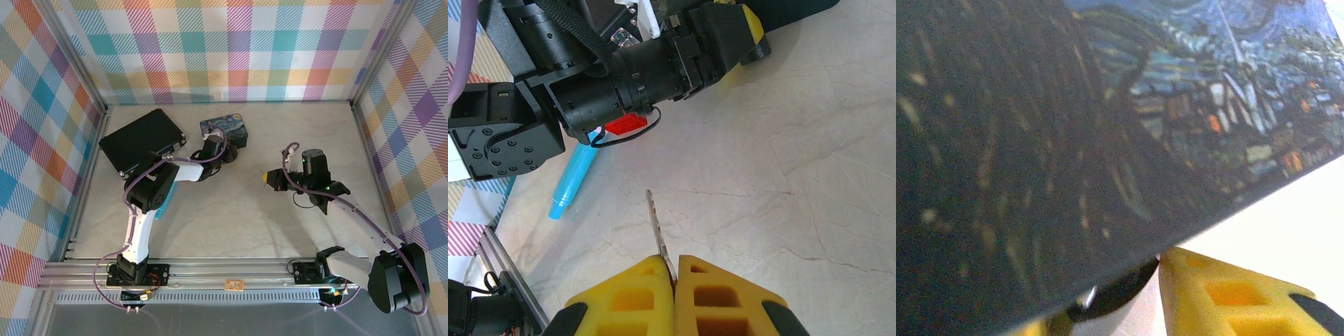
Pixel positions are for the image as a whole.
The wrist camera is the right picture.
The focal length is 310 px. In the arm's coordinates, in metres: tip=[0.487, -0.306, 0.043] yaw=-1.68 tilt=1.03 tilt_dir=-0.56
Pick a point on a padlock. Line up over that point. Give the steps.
Padlock: pixel (1121, 295)
Where the gripper would land: (1074, 267)
Gap right in the image ≈ 0.002 m
Gap up in the image ≈ -0.008 m
Image right, in the arm's axes = (cos(yaw), sin(yaw)) = (cos(-1.68), sin(-1.68)) = (-0.109, -0.994)
Image up, in the arm's axes = (-sin(yaw), cos(yaw)) = (0.994, -0.109)
Move = gap right · image right + gap up · image up = 0.002 · (-0.109, -0.994) + (-0.008) · (0.994, -0.109) = (-0.008, -0.001) m
Target = tip + move = (0.487, -0.306) + (-0.008, -0.001) = (0.479, -0.307) m
Distance to move = √((-0.008)² + (-0.001)²) = 0.008 m
Lined up already (within 0.02 m)? 0.008 < 0.02, so yes
